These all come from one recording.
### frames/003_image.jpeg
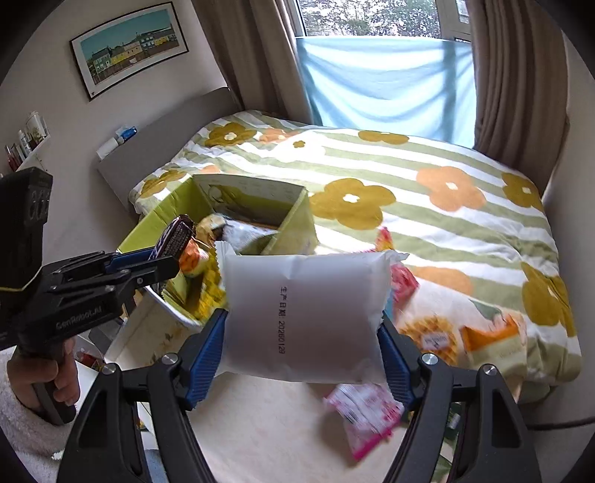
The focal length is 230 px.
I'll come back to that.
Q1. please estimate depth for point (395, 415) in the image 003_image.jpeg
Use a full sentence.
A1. Looking through the camera, point (395, 415) in the image 003_image.jpeg is about 203mm away.

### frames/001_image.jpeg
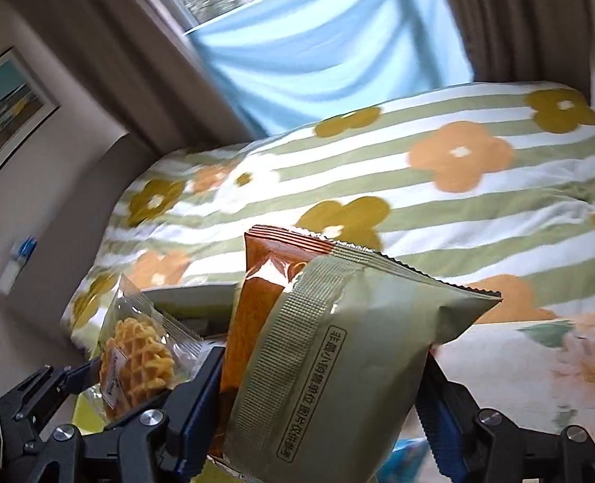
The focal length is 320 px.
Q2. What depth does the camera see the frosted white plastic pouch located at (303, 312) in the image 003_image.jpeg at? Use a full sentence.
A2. The camera sees the frosted white plastic pouch located at (303, 312) in the image 003_image.jpeg at a depth of 97mm.

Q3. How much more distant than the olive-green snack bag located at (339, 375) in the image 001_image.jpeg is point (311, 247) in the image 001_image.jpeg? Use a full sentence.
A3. Compared with the olive-green snack bag located at (339, 375) in the image 001_image.jpeg, point (311, 247) in the image 001_image.jpeg is farther from the lens by 36mm.

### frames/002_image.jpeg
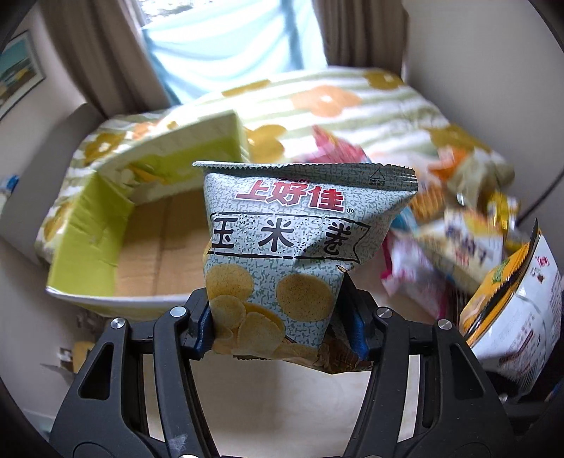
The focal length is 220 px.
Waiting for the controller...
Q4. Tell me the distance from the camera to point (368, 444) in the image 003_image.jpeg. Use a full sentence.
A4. The distance from the camera to point (368, 444) in the image 003_image.jpeg is 184mm.

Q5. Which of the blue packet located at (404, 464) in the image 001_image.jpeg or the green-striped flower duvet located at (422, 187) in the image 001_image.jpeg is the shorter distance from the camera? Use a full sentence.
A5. Comparing the blue packet located at (404, 464) in the image 001_image.jpeg and the green-striped flower duvet located at (422, 187) in the image 001_image.jpeg, the smaller distance from the camera belongs to the blue packet.

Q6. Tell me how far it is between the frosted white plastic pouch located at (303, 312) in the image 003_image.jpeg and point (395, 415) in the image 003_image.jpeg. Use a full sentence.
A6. The distance separating the frosted white plastic pouch located at (303, 312) in the image 003_image.jpeg and point (395, 415) in the image 003_image.jpeg is roughly 227mm.

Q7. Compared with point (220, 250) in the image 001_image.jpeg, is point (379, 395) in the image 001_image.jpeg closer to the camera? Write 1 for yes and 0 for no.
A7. 1

